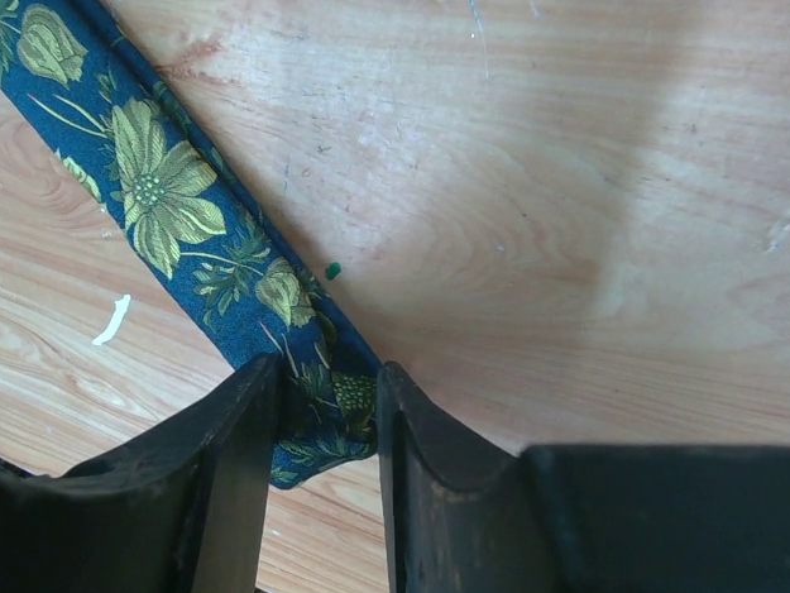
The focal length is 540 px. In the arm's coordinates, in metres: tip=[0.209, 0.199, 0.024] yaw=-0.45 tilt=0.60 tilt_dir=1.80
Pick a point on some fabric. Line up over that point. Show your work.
Fabric: pixel (52, 51)
Spot straight below the gripper: (325, 365)
Error right in the picture: about -0.080 m
Error up in the picture: about 0.080 m
Picture right, in the arm's axes = (cos(yaw), sin(yaw)) = (cos(-0.45), sin(-0.45)) = (0.900, -0.435)
Picture up, in the arm's axes = (-sin(yaw), cos(yaw)) = (0.435, 0.900)
Move = error right * picture right + error up * picture up = -0.080 * (0.900, -0.435) + 0.080 * (0.435, 0.900) = (-0.037, 0.107) m
New position = tip + move = (0.209, 0.199) + (-0.037, 0.107) = (0.172, 0.306) m
Length of the move = sqrt((-0.037)^2 + 0.107^2) = 0.113 m
Lined up to begin with (within 0.02 m)? 0.113 >= 0.02, so no
